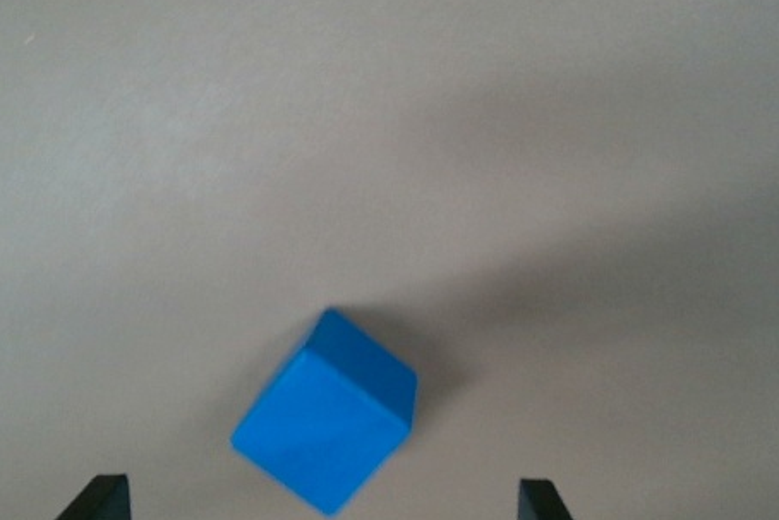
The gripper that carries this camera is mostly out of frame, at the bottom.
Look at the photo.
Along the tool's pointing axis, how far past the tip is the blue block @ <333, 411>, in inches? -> 2.7 inches along the approach axis.
